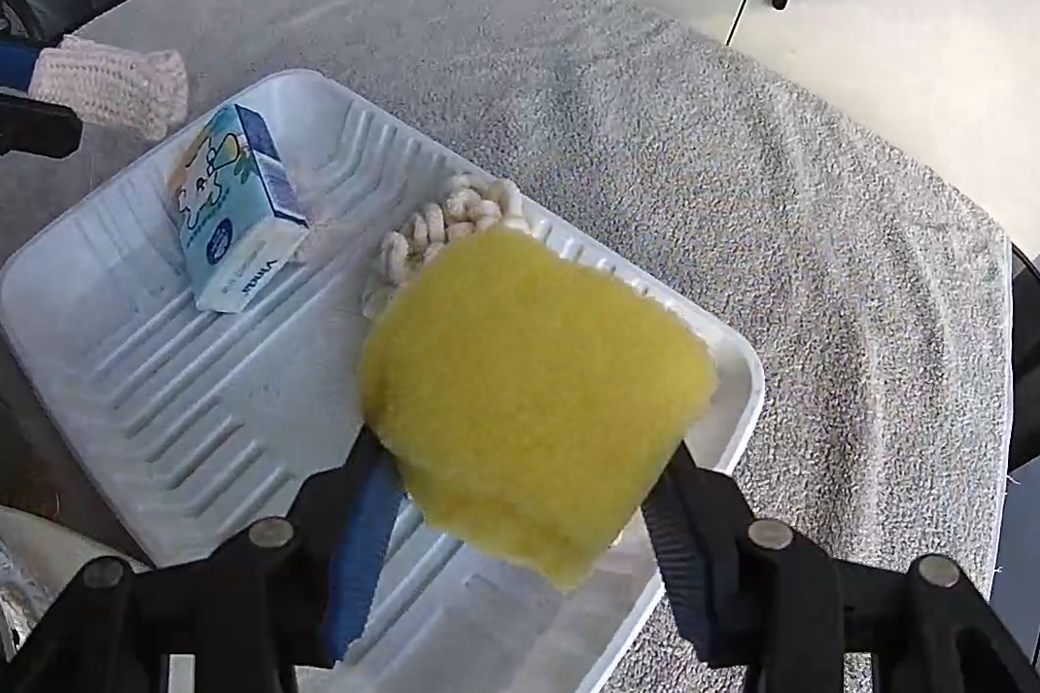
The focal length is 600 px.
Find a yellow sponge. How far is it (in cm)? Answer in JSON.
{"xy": [534, 397], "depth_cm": 10.0}
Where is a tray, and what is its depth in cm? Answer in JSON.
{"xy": [199, 419], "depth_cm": 19.7}
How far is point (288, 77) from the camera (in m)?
0.275
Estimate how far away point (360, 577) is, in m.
0.078
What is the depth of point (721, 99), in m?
0.368
